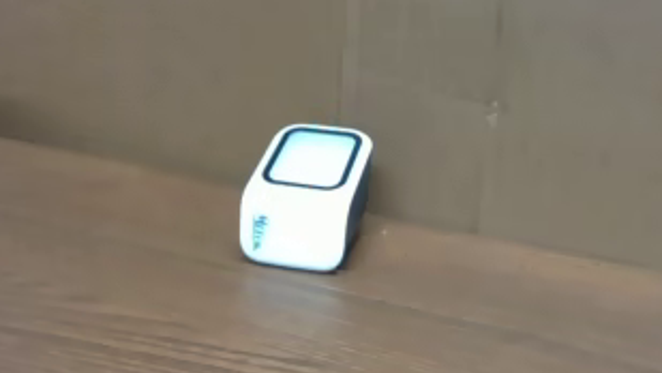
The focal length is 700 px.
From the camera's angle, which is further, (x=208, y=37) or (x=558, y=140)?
(x=208, y=37)

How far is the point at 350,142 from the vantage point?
0.612 meters

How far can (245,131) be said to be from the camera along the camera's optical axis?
2.437 ft

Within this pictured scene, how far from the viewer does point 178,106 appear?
77.6 centimetres

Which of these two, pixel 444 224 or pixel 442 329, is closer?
pixel 442 329

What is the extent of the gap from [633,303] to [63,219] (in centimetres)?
50.4

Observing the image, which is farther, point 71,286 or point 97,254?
point 97,254

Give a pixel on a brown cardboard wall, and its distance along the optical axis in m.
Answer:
(656, 52), 0.535 m

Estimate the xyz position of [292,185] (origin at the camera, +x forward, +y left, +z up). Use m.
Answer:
(0.571, 0.030, 0.000)

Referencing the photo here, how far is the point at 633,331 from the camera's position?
0.484 m

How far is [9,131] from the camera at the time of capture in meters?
0.927

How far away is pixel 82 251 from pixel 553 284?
0.392 m

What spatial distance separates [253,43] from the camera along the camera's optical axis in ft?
2.319

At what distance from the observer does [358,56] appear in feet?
2.149

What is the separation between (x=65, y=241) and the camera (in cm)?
61.5

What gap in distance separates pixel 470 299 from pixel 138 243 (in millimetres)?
290

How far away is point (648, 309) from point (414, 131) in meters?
0.258

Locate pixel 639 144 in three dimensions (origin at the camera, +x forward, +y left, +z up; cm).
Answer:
(55.9, -25.3, 3.4)
